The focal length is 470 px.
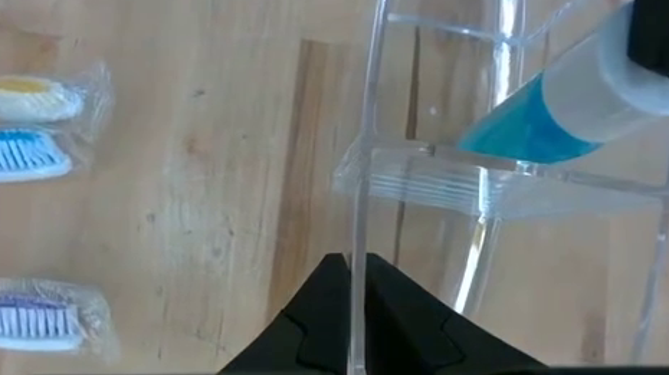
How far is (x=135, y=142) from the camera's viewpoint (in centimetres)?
17.1

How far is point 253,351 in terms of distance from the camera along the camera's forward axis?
6.2cm

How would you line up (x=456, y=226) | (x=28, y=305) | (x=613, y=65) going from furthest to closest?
(x=456, y=226), (x=28, y=305), (x=613, y=65)

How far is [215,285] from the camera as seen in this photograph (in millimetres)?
172

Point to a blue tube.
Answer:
[563,99]

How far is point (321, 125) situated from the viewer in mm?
180

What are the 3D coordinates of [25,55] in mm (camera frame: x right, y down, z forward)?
(-113, -49, 167)

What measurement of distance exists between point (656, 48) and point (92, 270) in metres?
0.175

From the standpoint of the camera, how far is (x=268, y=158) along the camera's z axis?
177 mm

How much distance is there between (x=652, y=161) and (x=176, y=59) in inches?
7.70

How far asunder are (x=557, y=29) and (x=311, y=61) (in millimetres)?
103

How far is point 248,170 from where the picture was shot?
0.176 metres

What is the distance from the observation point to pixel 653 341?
0.195 meters

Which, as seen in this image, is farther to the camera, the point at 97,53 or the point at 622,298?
the point at 622,298

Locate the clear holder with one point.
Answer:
[512,174]

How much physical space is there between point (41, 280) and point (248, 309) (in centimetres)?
7.5

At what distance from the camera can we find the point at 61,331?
0.496ft

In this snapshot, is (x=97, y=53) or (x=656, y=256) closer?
(x=97, y=53)

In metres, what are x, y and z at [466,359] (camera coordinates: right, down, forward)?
(0.017, 0.022, 0.061)
